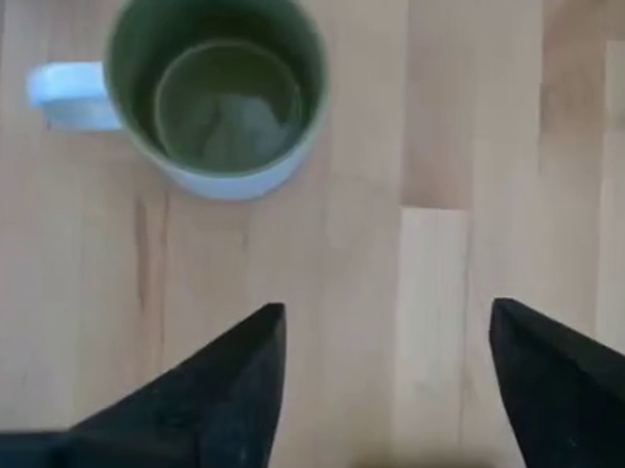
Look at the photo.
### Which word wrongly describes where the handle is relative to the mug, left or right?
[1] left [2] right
[2]

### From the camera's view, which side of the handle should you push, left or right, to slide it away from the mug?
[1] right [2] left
[1]

